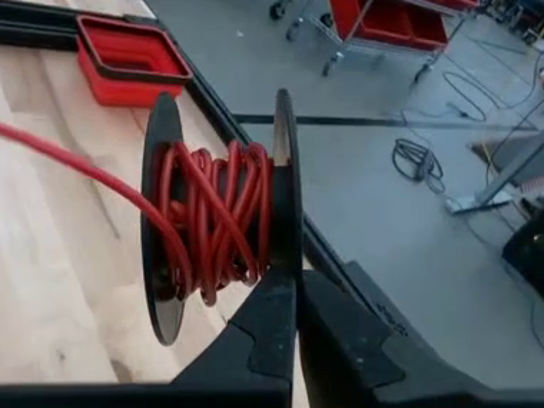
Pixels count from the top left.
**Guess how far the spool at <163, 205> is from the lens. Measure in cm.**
11.6 cm

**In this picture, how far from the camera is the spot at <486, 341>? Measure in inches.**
72.3 in

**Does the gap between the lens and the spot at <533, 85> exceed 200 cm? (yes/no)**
Yes

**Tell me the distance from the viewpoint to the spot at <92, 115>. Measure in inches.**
19.5 in

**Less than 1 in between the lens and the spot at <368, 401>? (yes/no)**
No

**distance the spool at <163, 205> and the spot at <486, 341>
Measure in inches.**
78.7 in

